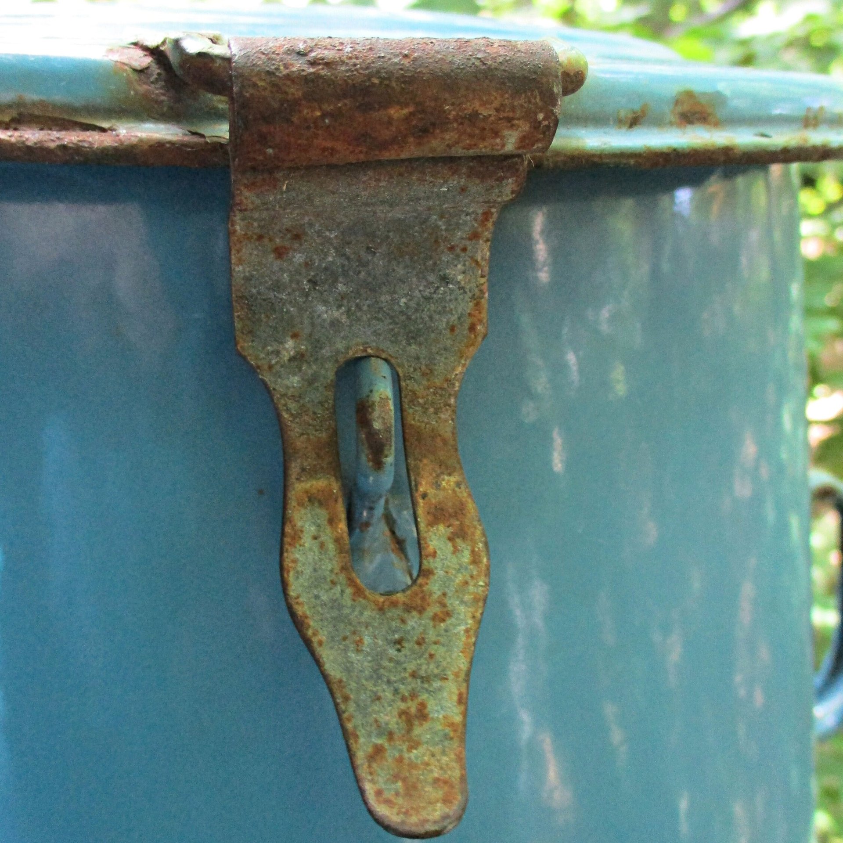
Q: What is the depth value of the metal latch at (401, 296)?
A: Maybe 0.177 metres.
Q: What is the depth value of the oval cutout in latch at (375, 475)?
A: Maybe 0.182 metres.
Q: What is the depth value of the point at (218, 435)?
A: Maybe 0.188 metres.
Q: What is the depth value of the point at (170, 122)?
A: Maybe 0.173 metres.
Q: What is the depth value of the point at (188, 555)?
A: Maybe 0.190 metres.
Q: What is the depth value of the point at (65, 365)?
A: Maybe 0.184 metres.
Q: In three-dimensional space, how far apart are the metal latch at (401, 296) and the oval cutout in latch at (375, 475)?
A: 0.022 metres or so.
